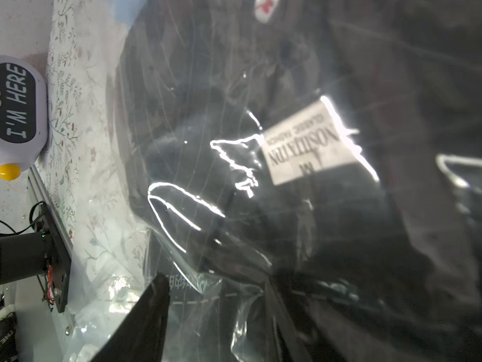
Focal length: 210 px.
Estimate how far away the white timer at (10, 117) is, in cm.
38.9
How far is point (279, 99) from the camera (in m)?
0.08
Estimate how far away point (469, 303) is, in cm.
6.2
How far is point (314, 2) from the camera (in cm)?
6.9
